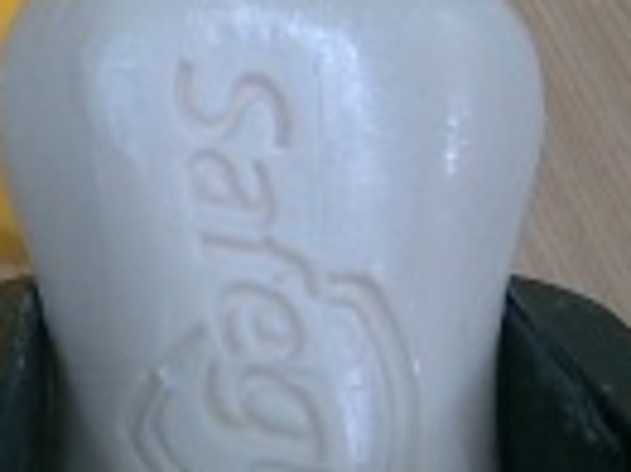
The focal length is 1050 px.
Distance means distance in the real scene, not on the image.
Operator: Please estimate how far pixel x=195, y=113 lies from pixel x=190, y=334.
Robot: It's about 0.6 inches.
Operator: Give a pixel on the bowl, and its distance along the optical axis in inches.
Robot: I don't see the bowl anywhere in the frame.
